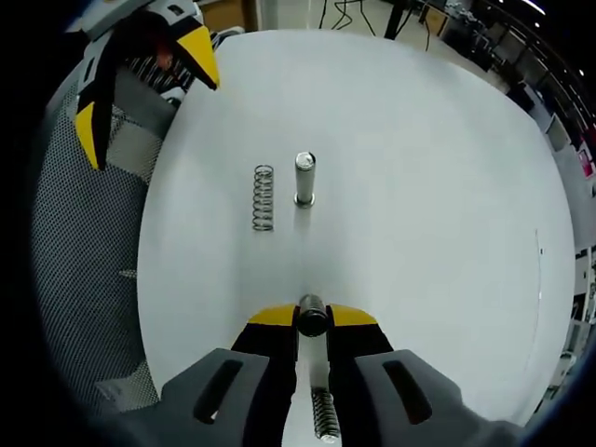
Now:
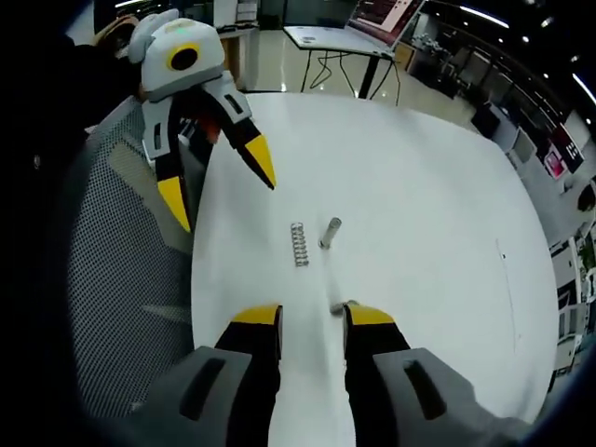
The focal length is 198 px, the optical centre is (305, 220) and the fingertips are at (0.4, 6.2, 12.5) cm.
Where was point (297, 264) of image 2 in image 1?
[255, 227]
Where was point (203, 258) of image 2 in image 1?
[155, 212]
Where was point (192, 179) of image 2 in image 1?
[159, 121]
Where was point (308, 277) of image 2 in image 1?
[269, 249]
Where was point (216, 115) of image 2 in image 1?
[160, 31]
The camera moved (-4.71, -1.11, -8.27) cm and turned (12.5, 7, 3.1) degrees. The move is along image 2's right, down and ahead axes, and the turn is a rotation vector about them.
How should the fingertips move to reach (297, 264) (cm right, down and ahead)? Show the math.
Match in image 1: (255, 227)
Lens distortion: small
Without the rotation = (255, 227) rotated by (-12.5, -7, -3.1) degrees = (228, 276)
Shift in x = 228 − 297 = -69 px
Pixels from centre = 228 − 305 = -77 px
Depth = (focal length × move right − pixels from centre × move ahead) / shift = (198 × (-4.71) − (-77) × (-8.27)) / (-69) = (-932.58 − 636.79) / (-69) = -1569.37 / (-69) = 22.7 cm
Right of the camera = (x − centre x) × depth / focal length = (297 − 305) × 22.7 / 198 = -0.9 cm
Down from the camera = (y − centre y) × depth / focal length = (264 − 220) × 22.7 / 198 = 5.0 cm
Offset = (right, down, depth) − fingertips = (-0.9, 5.0, 22.7) − (0.4, 6.2, 12.5) = (-1.3, -1.2, 10.2) cm
Between the fingers? no
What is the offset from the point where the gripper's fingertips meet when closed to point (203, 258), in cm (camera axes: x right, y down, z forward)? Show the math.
Match in image 1: (155, 212)
Lens distortion: too large to triangulate
Estimated depth ≈ 22.1 cm
Right of the camera ≈ -12.8 cm
Down from the camera ≈ 4.8 cm
Offset = (right, down, depth) − fingertips = (-12.8, 4.8, 22.1) − (0.4, 6.2, 12.5) = (-13.2, -1.4, 9.6) cm
Between the fingers? no
